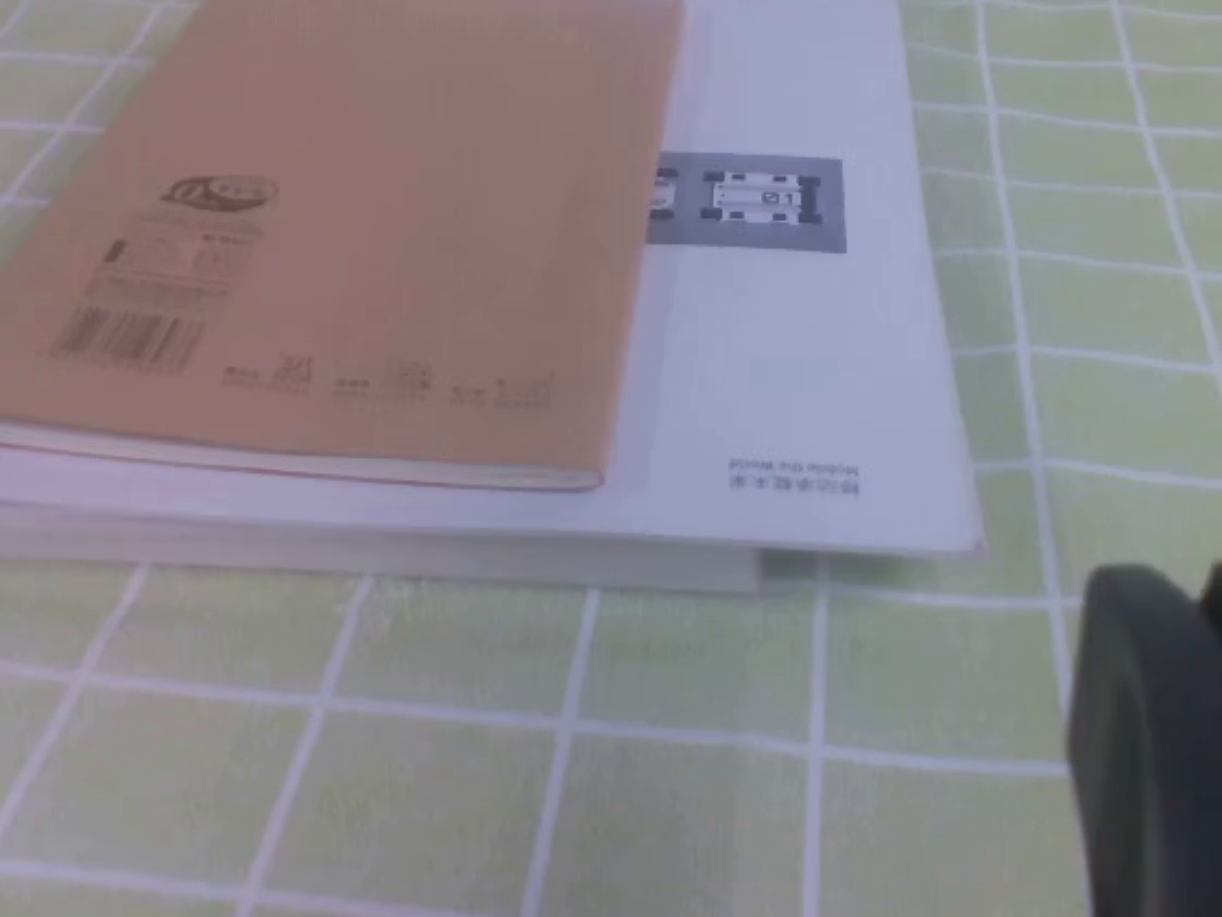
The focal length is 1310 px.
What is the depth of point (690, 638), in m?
0.267
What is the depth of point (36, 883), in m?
0.229
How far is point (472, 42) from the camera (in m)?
0.392
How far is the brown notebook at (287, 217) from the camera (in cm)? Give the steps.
Actual size ≈ 14.1 cm
Endpoints: (60, 197), (640, 249)
Size in the image = √((640 - 60)² + (249 - 197)²) = 582 px
Distance = focal length · actual size / size in the image = 1310 · 14.1 / 582 = 31.7 cm
